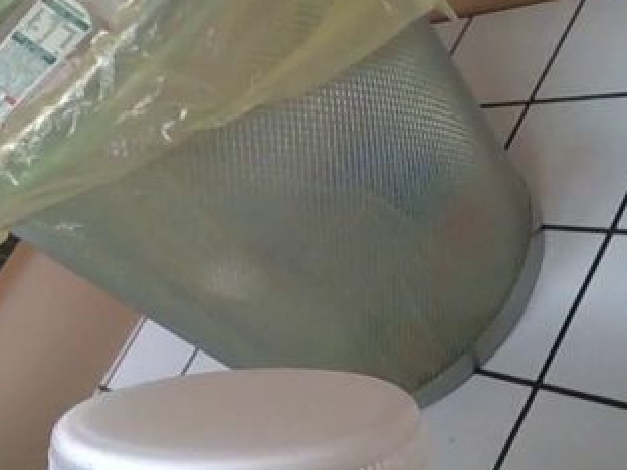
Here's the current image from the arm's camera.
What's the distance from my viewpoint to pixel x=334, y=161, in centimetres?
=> Roughly 35.6 centimetres from the viewpoint.
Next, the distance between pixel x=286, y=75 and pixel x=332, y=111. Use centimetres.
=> It comes to 3.7 centimetres.
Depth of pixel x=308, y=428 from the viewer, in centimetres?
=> The depth is 7.7 centimetres.
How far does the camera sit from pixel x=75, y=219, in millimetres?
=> Somewhere near 341 millimetres.
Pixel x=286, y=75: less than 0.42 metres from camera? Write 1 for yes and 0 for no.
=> 1
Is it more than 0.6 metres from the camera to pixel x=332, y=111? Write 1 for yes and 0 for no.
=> 0
